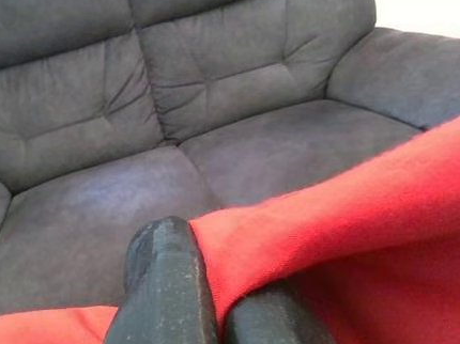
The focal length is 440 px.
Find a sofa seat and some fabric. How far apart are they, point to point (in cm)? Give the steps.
Sofa seat: at (260, 157), depth ≈ 89.1 cm
Fabric: at (398, 246), depth ≈ 7.3 cm
Gap in the image plane ≈ 17.8 cm
Depth gap = 89.1 − 7.3 = 81.8 cm
Total distance = √(gap in the image plane² + depth gap²) = √(17.8² + 81.8²) = 83.7 cm
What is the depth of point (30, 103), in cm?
104.9
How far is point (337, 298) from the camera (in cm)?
8.0
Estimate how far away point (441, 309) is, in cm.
7.7
